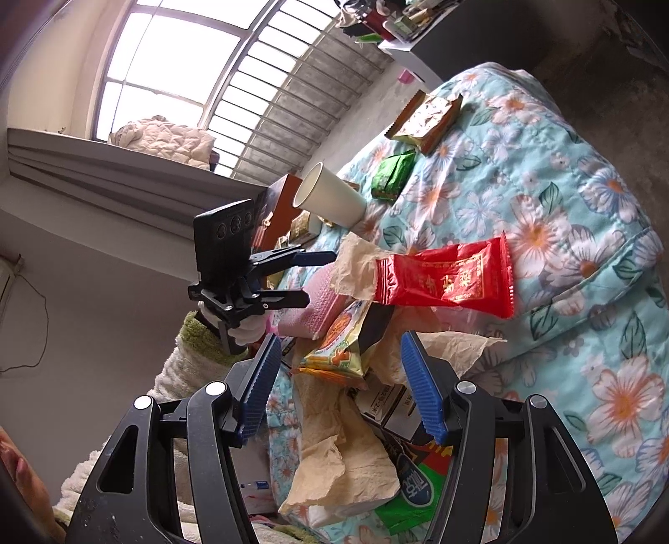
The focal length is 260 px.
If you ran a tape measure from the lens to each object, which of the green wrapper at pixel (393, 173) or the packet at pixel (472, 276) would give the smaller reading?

the packet

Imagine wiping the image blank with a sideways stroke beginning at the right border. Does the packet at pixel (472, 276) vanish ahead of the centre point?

yes

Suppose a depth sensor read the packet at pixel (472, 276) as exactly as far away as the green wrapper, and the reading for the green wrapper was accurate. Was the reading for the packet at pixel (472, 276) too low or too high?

too high

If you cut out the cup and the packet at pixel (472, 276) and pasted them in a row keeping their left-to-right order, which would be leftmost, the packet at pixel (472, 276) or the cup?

the cup

